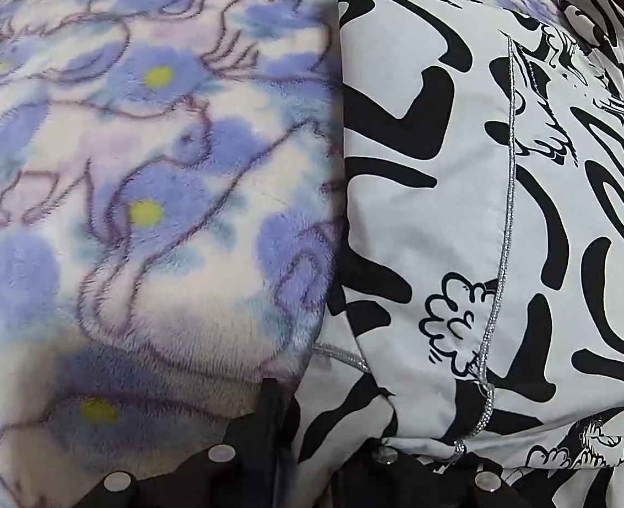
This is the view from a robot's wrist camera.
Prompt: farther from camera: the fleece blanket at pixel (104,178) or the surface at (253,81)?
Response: the surface at (253,81)

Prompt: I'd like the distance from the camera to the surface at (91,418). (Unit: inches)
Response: approx. 3.6 inches

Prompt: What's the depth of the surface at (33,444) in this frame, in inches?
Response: approx. 3.1 inches

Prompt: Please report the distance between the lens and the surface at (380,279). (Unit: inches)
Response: approx. 4.3 inches

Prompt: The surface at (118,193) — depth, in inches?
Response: approx. 4.7 inches

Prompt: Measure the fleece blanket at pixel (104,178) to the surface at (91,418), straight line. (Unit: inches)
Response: approx. 3.7 inches

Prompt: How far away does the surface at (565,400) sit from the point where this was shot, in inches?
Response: approx. 3.9 inches

